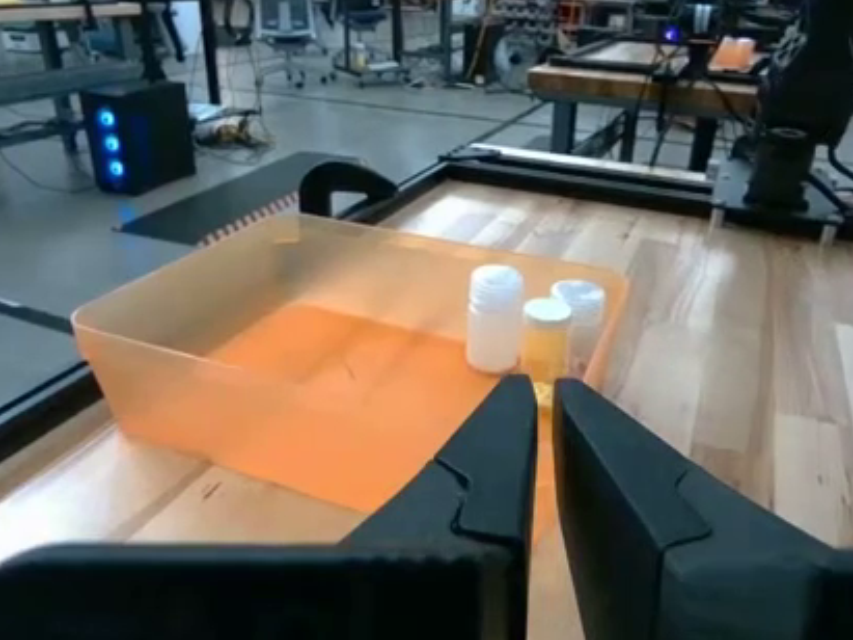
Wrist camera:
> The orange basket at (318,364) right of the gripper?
Nope
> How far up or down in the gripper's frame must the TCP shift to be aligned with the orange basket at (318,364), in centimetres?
You'd move 13.2cm down.
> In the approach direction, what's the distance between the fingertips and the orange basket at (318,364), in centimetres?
Around 29.2cm forward.
